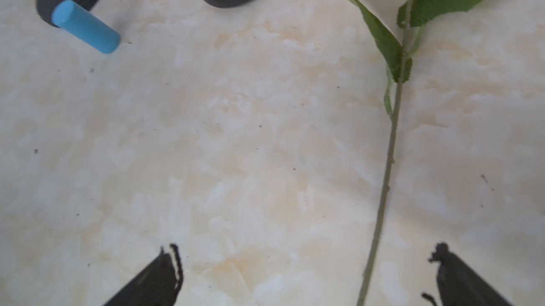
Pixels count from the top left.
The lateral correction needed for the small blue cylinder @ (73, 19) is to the left.
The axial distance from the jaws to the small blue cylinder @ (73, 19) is 24 centimeters.
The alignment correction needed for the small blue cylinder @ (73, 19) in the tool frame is 25 centimeters to the left and 4 centimeters up.
